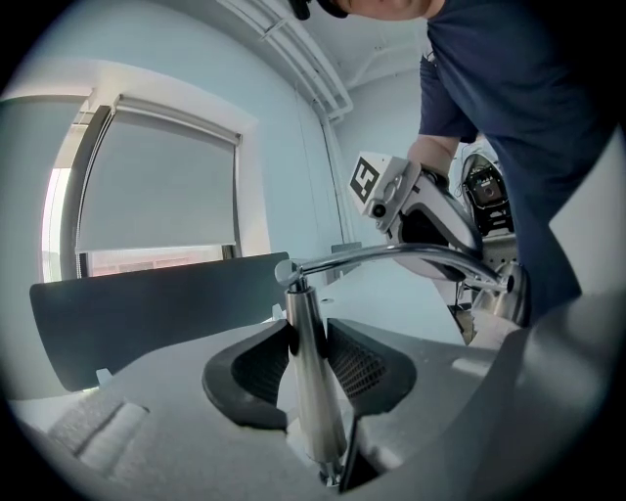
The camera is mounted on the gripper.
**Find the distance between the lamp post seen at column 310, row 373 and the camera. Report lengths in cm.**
9.7 centimeters

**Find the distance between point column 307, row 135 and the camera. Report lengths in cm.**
118.5 centimeters

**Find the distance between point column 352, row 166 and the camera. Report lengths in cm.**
169.8 centimeters

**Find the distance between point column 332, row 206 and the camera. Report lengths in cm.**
142.6 centimeters

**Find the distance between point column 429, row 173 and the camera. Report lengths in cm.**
13.2 centimeters

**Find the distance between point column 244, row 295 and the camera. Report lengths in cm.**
44.4 centimeters

